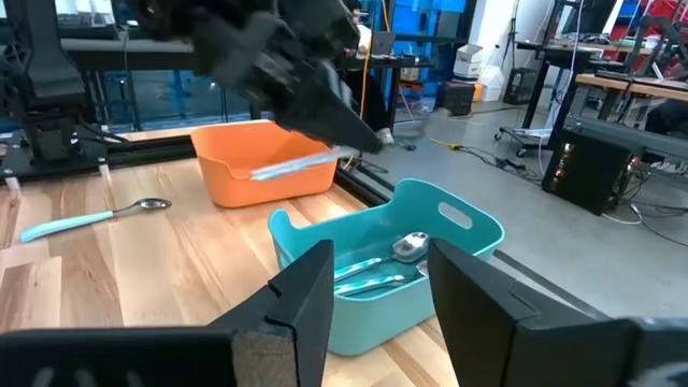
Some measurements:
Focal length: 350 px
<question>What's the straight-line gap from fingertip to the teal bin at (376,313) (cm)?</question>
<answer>17.0</answer>
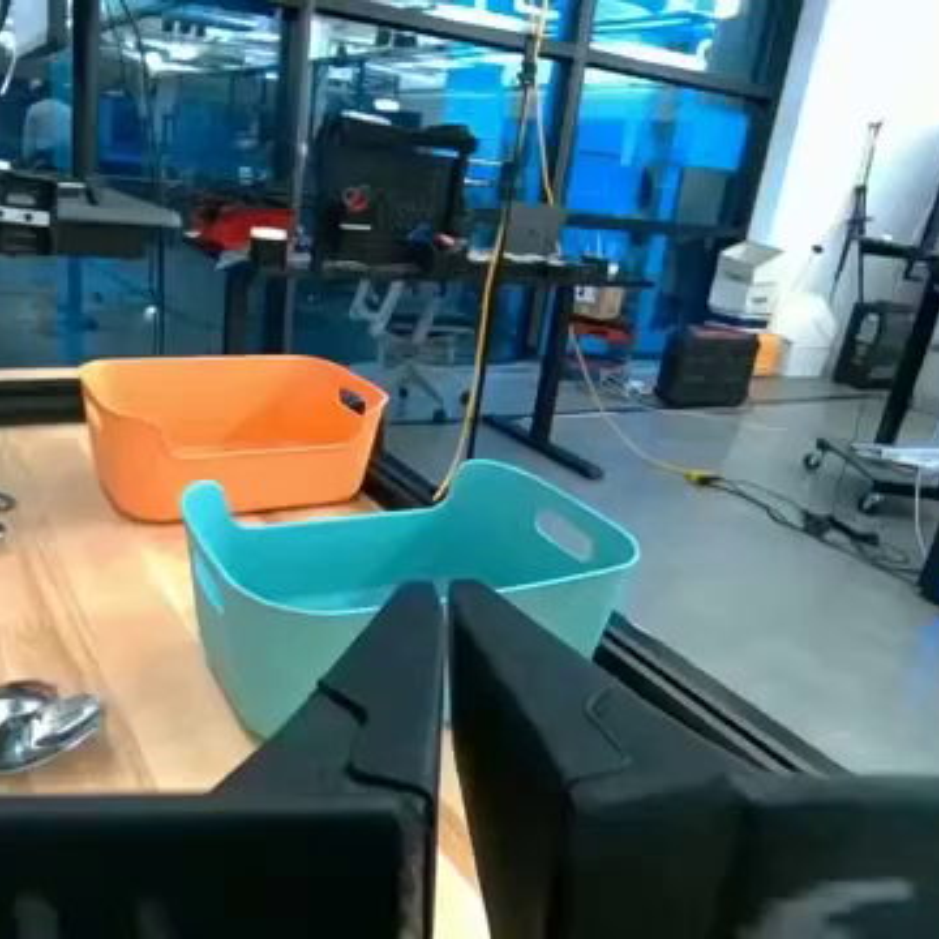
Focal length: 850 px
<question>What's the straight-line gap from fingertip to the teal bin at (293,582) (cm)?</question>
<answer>35.6</answer>
